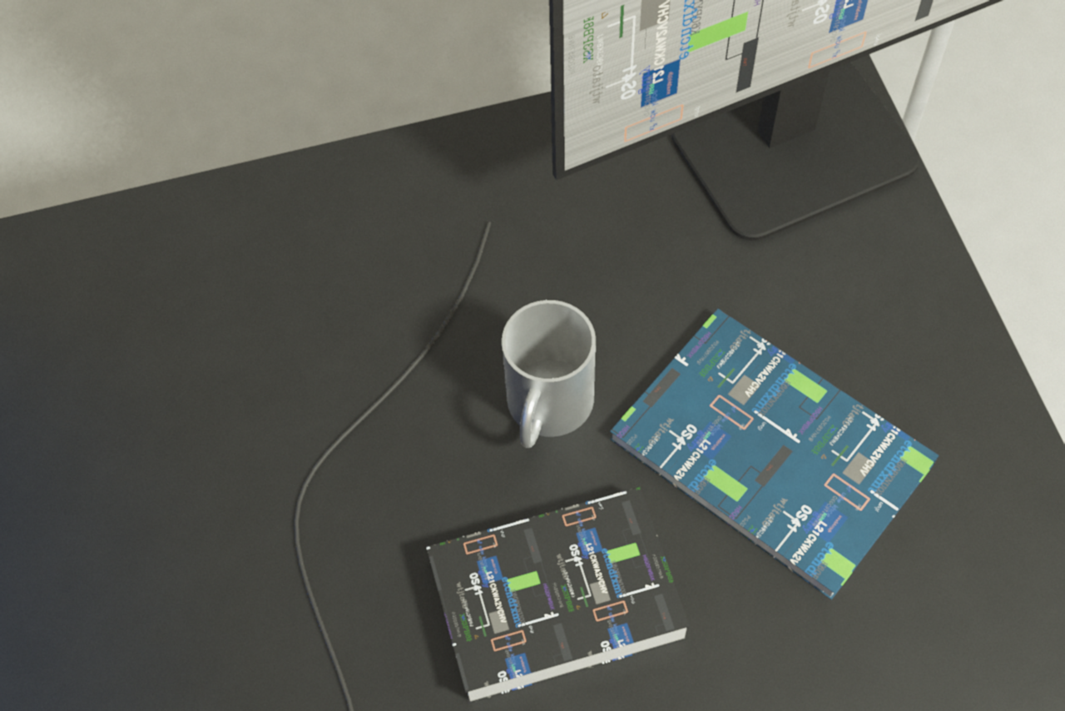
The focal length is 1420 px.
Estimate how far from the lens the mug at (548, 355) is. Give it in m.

1.37

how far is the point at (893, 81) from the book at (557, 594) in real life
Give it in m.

1.54

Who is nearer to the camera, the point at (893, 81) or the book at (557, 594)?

book at (557, 594)

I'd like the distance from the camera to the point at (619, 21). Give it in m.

1.18

